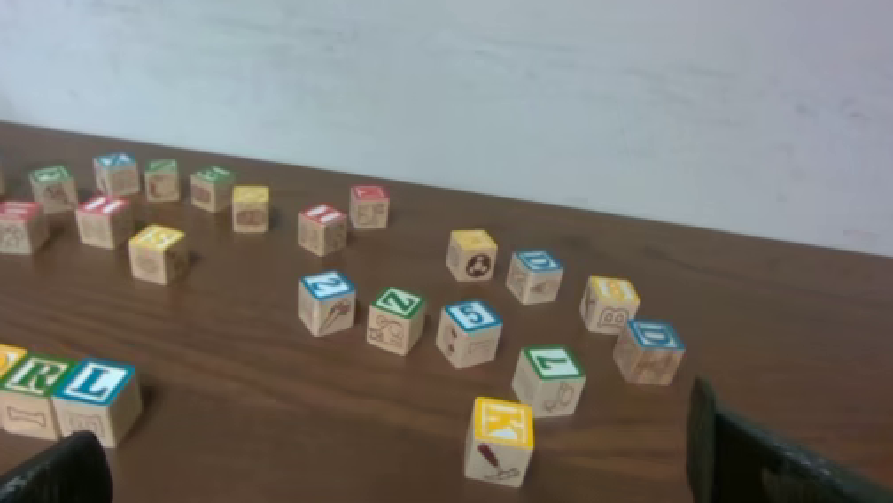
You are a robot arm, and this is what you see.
(1) With respect to the gripper, is the yellow block at x=502, y=417 located on the left or on the right? Answer in a sentence.
Solution: With the gripper as reference, the yellow block at x=502, y=417 sits to the right.
(2) How big is the sideways gap from the hand to the blue-faced cube at x=651, y=346, and which way? Answer in a sentence.
Solution: The lateral offset of the blue-faced cube at x=651, y=346 from the gripper fingertips is 16.8 cm right.
(3) Going 20 cm along the direction the fingers point: short of the blue-faced cube at x=651, y=346 still? True or false?
Solution: true
